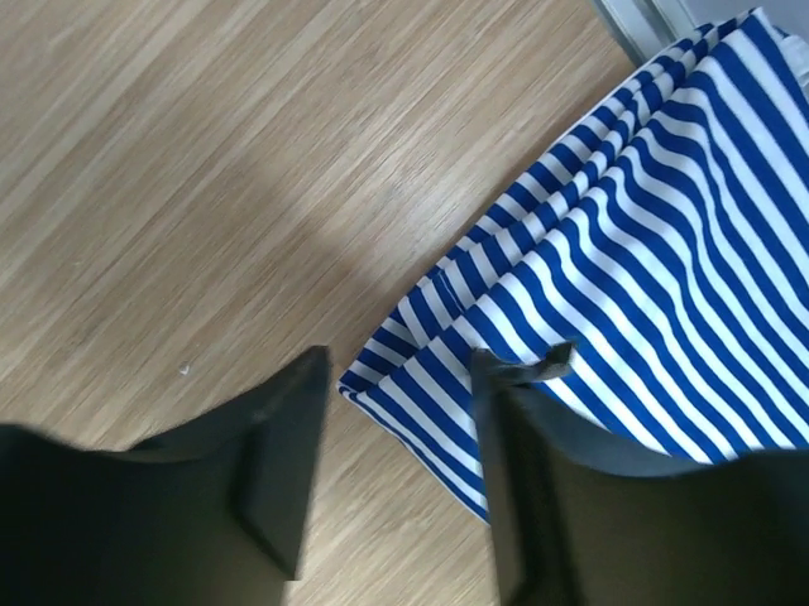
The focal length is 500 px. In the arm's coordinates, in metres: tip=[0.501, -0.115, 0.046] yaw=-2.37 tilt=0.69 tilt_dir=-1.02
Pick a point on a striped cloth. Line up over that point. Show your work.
Striped cloth: at (650, 243)
Spot straight below the gripper: (385, 340)
Gap right in the image ≈ 0.084 m
Gap up in the image ≈ 0.035 m
Image right, in the arm's axes = (cos(yaw), sin(yaw)) = (cos(-2.37), sin(-2.37)) = (-0.717, -0.697)
Image up, in the arm's axes = (-sin(yaw), cos(yaw)) = (0.697, -0.717)
Move = gap right × image right + gap up × image up = 0.084 × (-0.717, -0.697) + 0.035 × (0.697, -0.717) = (-0.036, -0.084) m
New position = tip + move = (0.501, -0.115) + (-0.036, -0.084) = (0.465, -0.199) m
Distance to move = √((-0.036)² + (-0.084)²) = 0.091 m
Already lined up (within 0.02 m)? 0.091 ≥ 0.02, so no
